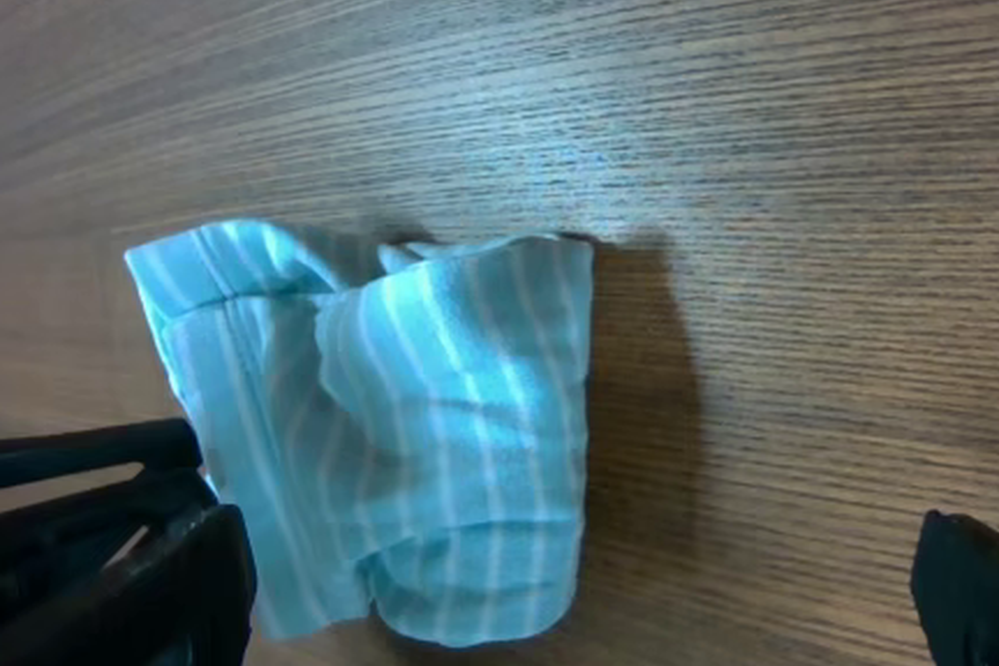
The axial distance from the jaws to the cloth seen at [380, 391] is 7.4 cm.
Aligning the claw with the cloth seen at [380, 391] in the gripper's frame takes 5.1 cm left and 2.7 cm down.
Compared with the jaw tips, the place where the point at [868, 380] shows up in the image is higher.
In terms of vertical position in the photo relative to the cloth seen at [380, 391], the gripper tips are further down.
